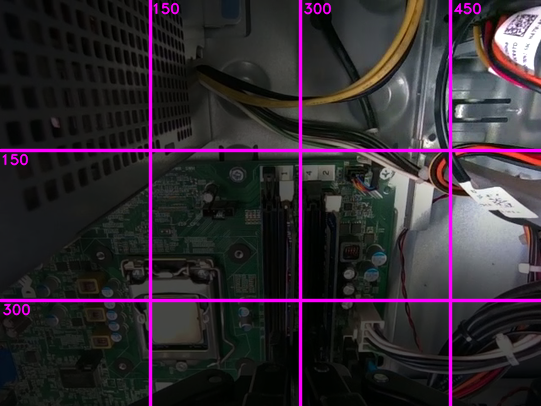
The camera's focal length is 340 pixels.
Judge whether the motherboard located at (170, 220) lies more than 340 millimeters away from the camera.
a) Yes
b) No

b)

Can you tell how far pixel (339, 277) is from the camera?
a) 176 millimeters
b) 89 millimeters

a)

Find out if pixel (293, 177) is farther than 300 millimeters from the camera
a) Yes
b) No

b)

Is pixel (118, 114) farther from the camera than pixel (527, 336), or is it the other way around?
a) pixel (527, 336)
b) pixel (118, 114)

a)

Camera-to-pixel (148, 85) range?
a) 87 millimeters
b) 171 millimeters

a)

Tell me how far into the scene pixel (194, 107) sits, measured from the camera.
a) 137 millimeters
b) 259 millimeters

a)

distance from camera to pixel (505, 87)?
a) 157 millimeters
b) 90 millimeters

a)

